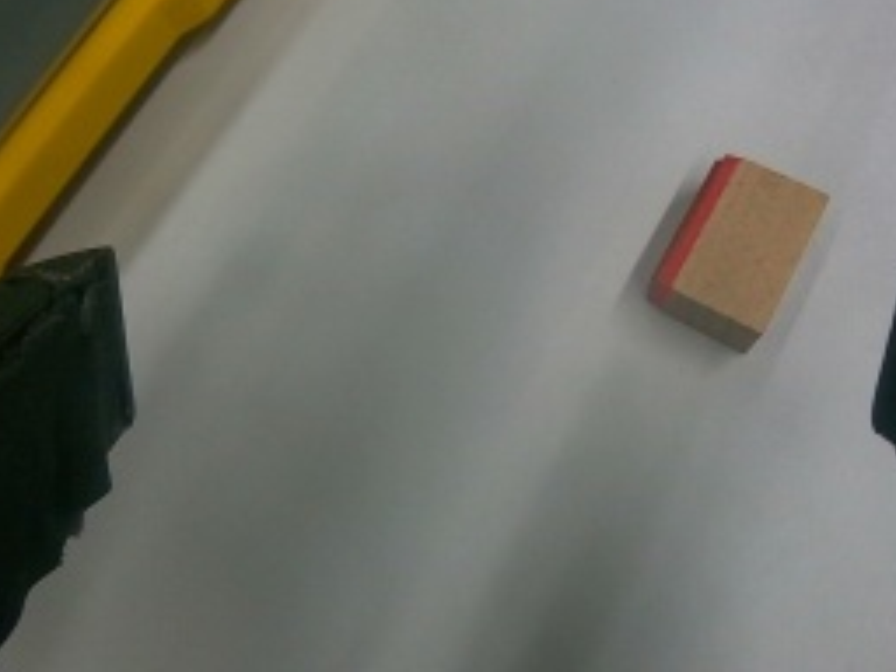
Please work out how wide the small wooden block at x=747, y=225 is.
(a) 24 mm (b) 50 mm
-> (a)
